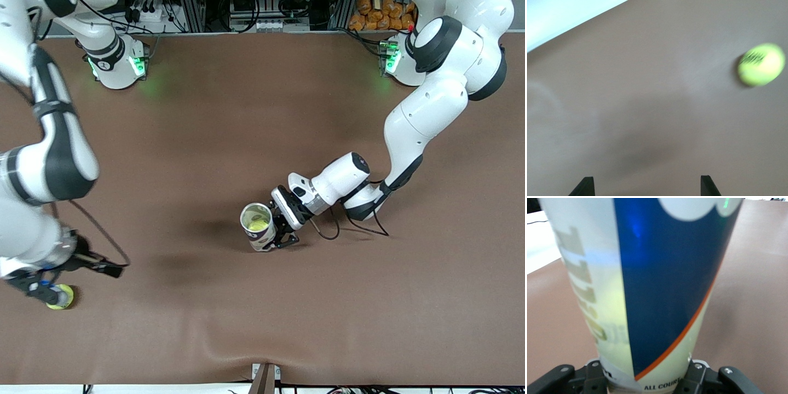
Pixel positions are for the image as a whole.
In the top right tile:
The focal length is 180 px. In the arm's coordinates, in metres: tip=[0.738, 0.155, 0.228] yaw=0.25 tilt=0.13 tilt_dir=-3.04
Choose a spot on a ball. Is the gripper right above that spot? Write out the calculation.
Ball: pixel (760, 64)
Spot straight below the gripper: (667, 130)
Offset right in the image ≈ 0.162 m
Offset up in the image ≈ 0.125 m
Image right, in the arm's axes = (cos(yaw), sin(yaw)) = (cos(0.25), sin(0.25)) = (0.969, 0.247)
Image up, in the arm's axes = (-sin(yaw), cos(yaw)) = (-0.247, 0.969)
Move = offset right × image right + offset up × image up = 0.162 × (0.969, 0.247) + 0.125 × (-0.247, 0.969) = (0.126, 0.161) m
New position = tip + move = (0.738, 0.155) + (0.126, 0.161) = (0.864, 0.316) m
Length of the move = √(0.126² + 0.161²) = 0.204 m
Lined up (within 0.02 m)? 0.204 ≥ 0.02, so no
